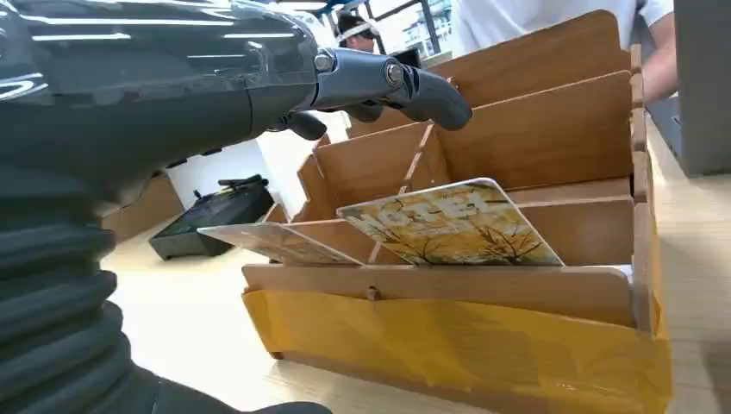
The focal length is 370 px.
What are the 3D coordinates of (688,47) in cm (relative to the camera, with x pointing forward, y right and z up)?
(22.8, 19.8, 10.1)

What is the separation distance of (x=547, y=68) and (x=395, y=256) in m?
0.15

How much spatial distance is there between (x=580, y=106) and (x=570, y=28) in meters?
0.06

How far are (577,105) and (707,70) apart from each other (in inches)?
5.19

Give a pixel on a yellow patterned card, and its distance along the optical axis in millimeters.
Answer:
[449,226], 112 millimeters

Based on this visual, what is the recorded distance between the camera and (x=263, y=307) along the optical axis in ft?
0.72

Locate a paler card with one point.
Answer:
(277, 242)

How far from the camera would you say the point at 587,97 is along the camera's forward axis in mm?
172

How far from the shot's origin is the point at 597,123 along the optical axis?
17.5cm

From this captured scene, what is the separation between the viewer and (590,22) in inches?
7.74

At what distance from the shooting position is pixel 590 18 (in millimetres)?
196

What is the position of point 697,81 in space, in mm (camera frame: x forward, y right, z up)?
(236, 211, 82)

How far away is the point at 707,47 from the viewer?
224 millimetres

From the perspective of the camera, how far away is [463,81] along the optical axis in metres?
0.24

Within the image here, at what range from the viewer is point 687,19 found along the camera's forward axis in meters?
0.22
